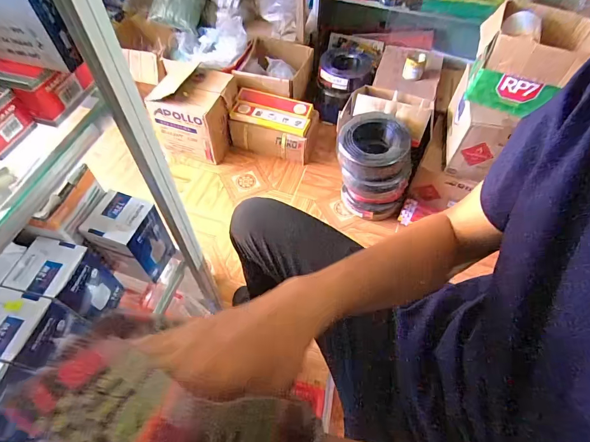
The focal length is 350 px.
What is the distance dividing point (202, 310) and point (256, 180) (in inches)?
23.73

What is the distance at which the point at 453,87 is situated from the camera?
1.342m

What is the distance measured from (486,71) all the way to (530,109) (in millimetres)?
177

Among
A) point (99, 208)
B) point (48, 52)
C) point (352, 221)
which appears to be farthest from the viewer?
point (352, 221)

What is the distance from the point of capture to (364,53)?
1.547 meters

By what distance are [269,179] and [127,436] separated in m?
1.244

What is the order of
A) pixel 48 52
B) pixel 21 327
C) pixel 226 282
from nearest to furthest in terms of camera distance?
pixel 48 52 → pixel 21 327 → pixel 226 282

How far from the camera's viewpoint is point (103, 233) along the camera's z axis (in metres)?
0.539

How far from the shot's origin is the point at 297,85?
137.0cm

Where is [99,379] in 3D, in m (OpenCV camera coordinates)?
(-0.122, 0.099, 0.220)

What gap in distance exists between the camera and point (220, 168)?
55.45 inches

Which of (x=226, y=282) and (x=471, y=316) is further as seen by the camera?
(x=226, y=282)

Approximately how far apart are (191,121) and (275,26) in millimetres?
567

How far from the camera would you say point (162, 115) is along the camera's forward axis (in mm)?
1306

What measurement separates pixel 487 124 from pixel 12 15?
1.026 m

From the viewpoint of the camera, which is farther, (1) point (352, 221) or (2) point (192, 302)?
(1) point (352, 221)

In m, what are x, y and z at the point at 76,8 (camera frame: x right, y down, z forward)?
(-0.181, -0.177, 0.293)

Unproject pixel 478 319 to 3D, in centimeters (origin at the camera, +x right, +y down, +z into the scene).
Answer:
(19.6, 10.5, 37.7)

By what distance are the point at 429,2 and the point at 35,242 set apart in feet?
4.903

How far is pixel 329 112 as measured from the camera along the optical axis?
1.480m

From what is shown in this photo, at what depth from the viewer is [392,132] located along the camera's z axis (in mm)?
1100

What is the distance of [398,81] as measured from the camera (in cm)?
131.3
